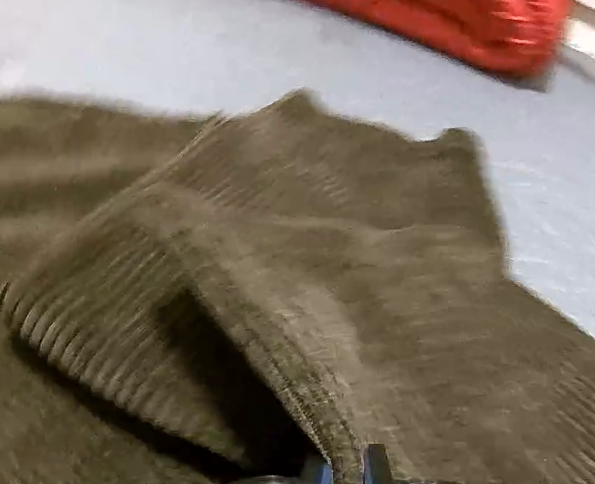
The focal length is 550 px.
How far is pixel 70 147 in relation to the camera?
1.341 ft

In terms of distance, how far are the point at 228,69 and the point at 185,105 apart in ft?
0.391

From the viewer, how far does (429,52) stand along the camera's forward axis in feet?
2.741

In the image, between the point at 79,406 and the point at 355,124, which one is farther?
the point at 355,124

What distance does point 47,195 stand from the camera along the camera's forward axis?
14.07 inches

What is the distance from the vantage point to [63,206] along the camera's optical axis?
0.350 metres

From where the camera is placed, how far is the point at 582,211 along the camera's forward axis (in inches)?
19.85

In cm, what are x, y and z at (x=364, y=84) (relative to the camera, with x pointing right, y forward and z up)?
(7.8, 65.5, 19.5)

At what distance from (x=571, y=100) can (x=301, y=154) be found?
2.032 feet

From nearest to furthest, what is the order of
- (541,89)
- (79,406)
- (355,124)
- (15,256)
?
(79,406)
(15,256)
(355,124)
(541,89)

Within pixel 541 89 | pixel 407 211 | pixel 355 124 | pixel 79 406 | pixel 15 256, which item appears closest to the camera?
pixel 79 406

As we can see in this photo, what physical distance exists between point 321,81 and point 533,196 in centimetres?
27.8

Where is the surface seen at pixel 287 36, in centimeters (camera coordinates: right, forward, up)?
(-1.8, 76.4, 30.0)

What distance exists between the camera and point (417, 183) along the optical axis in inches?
16.90

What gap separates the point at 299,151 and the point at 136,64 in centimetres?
28.9

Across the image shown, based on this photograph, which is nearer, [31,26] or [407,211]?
[407,211]

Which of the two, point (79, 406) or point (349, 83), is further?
point (349, 83)

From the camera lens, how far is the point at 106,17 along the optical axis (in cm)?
74.3

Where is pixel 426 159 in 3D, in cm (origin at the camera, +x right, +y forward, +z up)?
(11.1, 47.2, 7.5)

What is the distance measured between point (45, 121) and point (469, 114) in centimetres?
47.2

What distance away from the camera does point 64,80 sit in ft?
1.803

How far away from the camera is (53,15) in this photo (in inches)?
29.50

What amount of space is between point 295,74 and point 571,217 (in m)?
0.350
